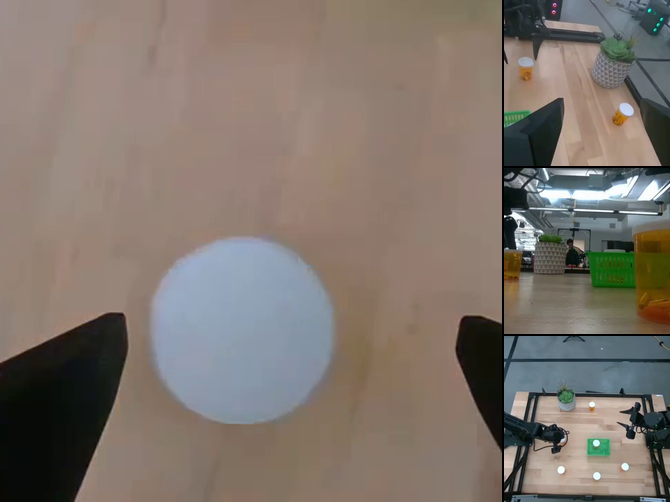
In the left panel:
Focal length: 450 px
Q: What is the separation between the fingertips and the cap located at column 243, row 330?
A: roughly 0.8cm
